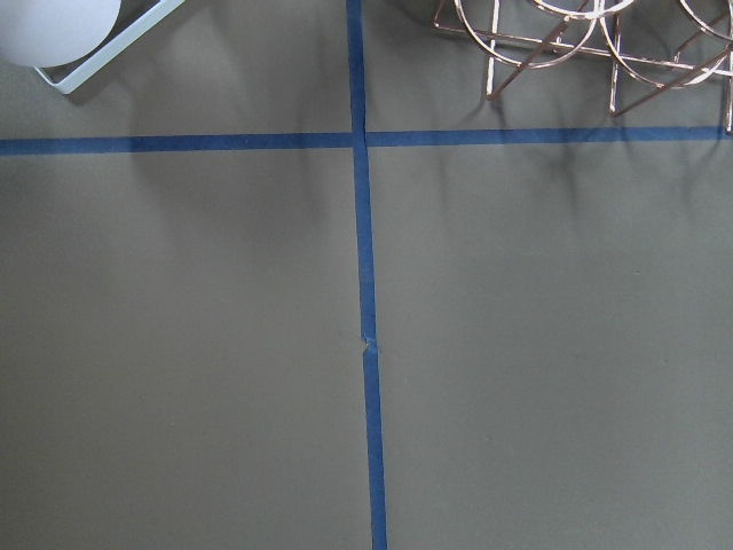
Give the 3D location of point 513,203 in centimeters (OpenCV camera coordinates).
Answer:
(10.0, -5.1, 36.3)

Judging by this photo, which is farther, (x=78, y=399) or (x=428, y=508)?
(x=428, y=508)

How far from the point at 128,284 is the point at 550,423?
293 mm

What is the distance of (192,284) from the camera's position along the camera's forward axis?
1.118 feet

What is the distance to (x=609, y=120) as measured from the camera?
37.1 cm

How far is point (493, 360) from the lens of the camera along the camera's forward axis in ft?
1.185

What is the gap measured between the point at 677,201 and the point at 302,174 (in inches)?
10.35

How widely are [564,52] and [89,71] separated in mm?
312

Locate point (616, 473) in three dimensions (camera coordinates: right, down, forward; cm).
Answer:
(17.4, 13.6, 37.0)

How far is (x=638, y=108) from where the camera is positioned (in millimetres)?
373

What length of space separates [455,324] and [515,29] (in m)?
0.206

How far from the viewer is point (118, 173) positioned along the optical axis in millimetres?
336

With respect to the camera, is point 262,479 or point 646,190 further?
point 646,190

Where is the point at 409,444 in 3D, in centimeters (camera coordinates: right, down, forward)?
(2.8, 11.0, 35.5)

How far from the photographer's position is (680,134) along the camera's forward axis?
37.6cm

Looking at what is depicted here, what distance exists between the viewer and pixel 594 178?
0.369 metres

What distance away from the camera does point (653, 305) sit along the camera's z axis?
1.225 ft

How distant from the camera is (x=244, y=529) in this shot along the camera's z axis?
0.343m

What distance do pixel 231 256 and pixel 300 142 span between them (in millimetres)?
86

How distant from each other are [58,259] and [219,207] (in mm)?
104

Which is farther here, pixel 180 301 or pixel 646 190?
pixel 646 190
